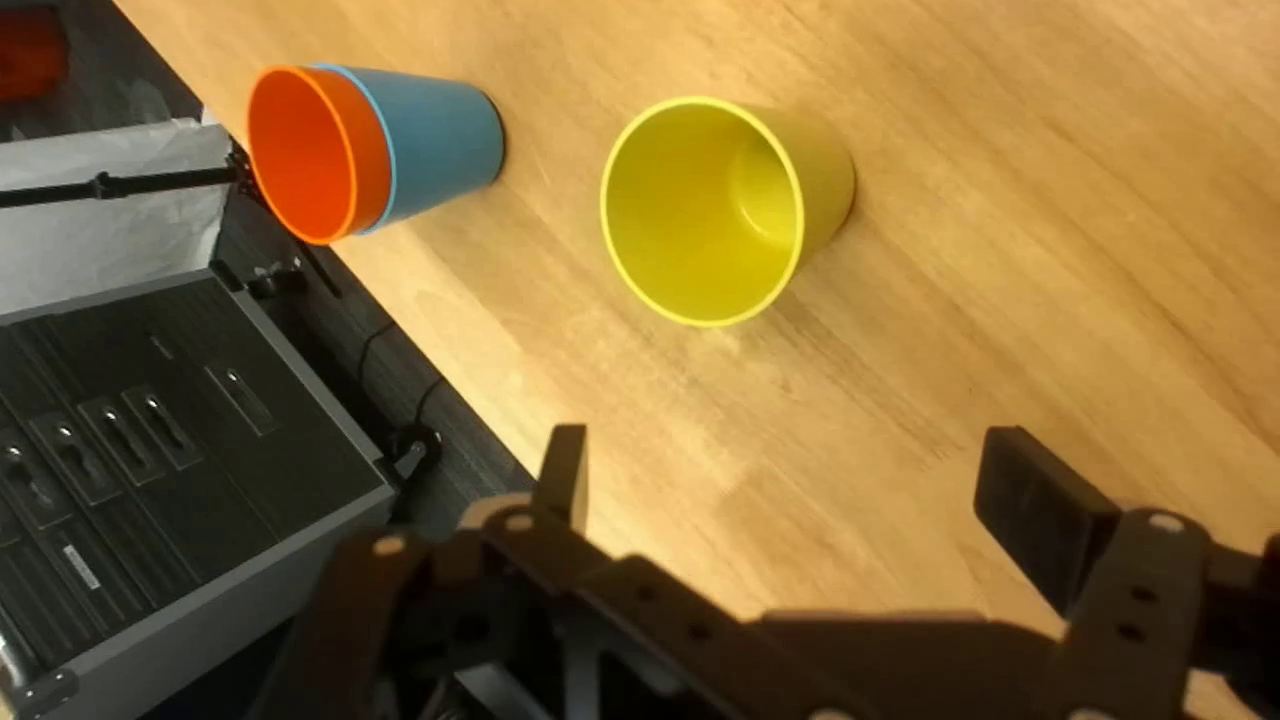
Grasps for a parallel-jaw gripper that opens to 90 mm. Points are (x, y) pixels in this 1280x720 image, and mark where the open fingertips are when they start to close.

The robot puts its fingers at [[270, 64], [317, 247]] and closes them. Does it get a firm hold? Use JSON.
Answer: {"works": false, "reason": "slips"}

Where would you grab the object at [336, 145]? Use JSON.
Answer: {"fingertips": [[325, 48], [373, 249]]}

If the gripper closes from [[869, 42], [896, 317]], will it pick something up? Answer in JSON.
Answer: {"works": false, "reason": "slips"}

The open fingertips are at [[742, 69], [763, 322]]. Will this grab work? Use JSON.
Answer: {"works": true}

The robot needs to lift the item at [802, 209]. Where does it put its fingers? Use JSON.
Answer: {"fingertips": [[691, 80], [768, 320]]}

